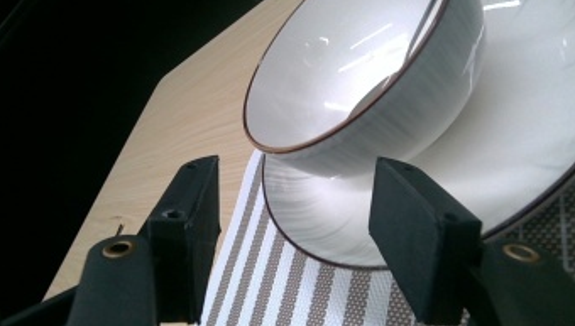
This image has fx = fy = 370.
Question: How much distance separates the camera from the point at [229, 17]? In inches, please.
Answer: ~62.0 inches

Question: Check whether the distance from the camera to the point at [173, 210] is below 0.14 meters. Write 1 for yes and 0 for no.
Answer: 1

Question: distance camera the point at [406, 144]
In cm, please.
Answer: ~13.9 centimeters

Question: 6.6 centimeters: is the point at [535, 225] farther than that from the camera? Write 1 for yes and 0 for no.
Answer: 1

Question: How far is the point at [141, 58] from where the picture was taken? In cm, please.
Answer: ~136.3 centimeters

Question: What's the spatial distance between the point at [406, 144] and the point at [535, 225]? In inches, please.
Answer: ~2.2 inches

